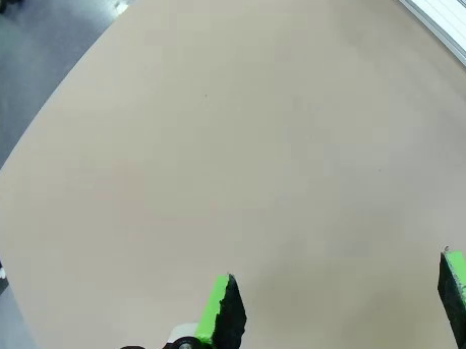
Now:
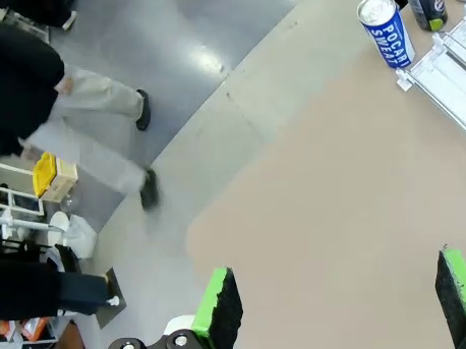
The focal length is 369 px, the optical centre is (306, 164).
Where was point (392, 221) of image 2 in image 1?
[272, 187]
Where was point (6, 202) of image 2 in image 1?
out of view
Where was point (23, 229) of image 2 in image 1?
out of view
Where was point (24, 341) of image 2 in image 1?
out of view
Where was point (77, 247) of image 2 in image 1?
out of view
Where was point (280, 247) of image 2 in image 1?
[84, 220]
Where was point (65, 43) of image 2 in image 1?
out of view
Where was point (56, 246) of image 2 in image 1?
out of view
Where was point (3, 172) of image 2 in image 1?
out of view
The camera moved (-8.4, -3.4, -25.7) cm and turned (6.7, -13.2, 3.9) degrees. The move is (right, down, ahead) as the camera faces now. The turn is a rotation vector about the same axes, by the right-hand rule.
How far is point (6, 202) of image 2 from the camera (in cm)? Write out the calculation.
Same point in image 1: out of view, so can't triangulate
Estimated depth ≈ 219.1 cm
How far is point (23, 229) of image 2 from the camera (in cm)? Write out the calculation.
Same point in image 1: out of view, so can't triangulate
Estimated depth ≈ 201.8 cm
